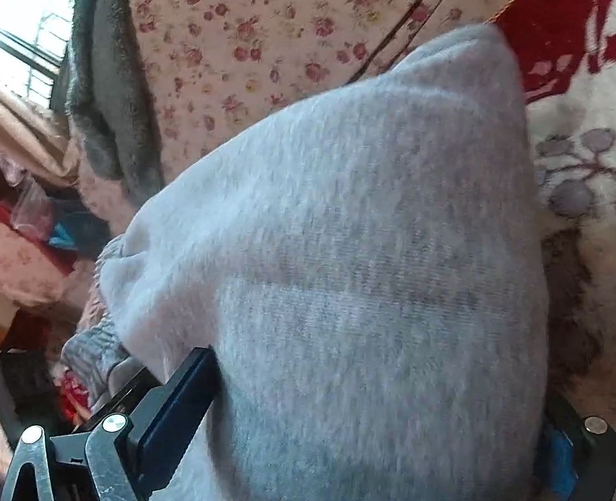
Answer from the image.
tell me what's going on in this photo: a close-up of soft light grey fabric near dark gripper fingers, with a pink floral surface and a patterned fuzzy blanket around it.
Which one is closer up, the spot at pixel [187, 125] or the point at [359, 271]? the point at [359, 271]
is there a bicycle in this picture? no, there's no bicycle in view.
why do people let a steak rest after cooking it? resting helps the meat hold onto its juices when you cut it.
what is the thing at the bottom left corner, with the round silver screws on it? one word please gripper
